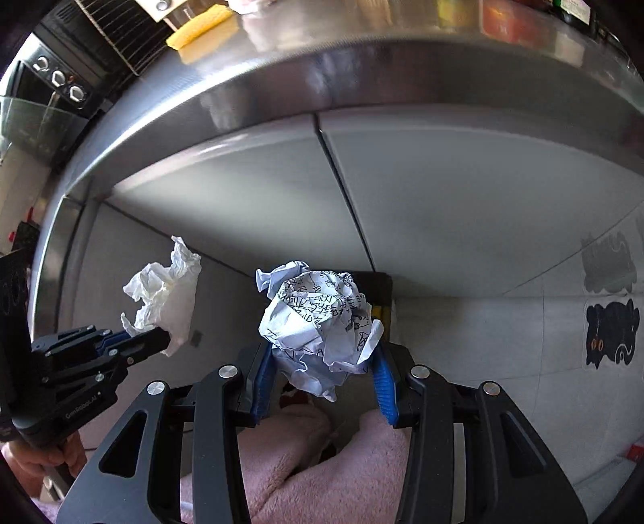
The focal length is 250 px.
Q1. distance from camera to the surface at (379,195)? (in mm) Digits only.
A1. 230

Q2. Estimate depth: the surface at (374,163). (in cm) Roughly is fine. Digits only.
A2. 18

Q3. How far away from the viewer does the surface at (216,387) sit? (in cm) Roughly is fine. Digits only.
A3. 7

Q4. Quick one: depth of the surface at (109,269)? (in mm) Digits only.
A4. 298

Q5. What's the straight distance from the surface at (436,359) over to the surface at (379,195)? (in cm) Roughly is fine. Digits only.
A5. 67

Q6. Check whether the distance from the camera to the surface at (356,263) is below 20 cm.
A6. nope

